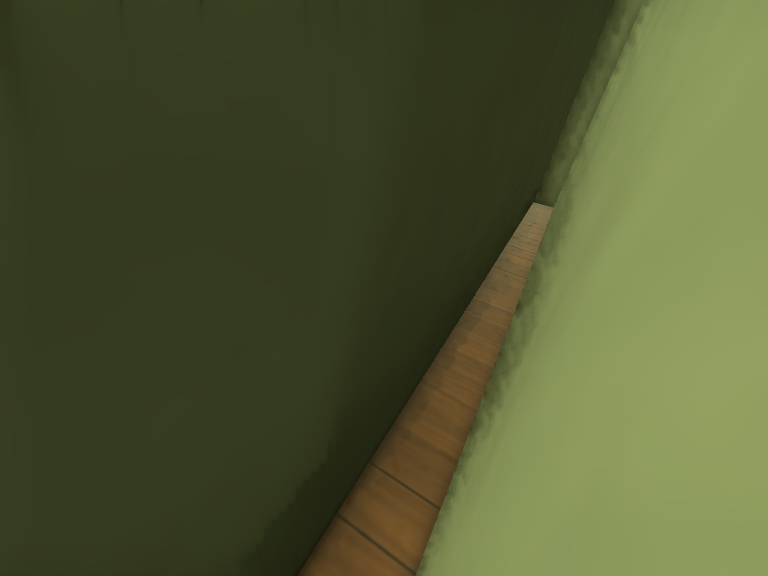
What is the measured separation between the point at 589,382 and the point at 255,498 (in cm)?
36.0

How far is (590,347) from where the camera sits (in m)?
0.157

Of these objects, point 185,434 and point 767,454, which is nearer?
point 767,454

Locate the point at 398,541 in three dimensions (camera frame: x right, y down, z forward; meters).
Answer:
(0.032, 0.551, 0.689)

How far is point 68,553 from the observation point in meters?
0.174

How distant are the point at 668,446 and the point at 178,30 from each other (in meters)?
0.213

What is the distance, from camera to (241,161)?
177mm

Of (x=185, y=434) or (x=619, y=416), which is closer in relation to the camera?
(x=619, y=416)

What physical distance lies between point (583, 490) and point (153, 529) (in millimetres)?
279

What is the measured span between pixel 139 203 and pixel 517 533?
0.748ft

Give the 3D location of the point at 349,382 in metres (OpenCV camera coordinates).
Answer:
(-0.051, 0.139, 0.465)

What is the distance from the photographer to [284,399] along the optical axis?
318mm

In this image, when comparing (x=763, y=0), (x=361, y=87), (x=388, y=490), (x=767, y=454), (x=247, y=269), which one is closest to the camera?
(x=767, y=454)

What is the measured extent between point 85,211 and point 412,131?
0.975 ft

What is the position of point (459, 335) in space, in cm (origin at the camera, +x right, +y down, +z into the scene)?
(31.2, 19.6, 130.8)

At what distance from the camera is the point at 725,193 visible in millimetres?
94

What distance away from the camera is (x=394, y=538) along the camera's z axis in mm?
693

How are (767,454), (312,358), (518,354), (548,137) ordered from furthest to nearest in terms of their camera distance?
1. (548,137)
2. (518,354)
3. (312,358)
4. (767,454)

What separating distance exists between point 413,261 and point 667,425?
44.7cm

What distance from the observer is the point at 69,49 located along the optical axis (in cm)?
10.6

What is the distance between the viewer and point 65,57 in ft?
0.346

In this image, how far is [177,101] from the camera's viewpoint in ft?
0.454

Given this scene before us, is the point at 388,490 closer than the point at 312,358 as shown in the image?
No
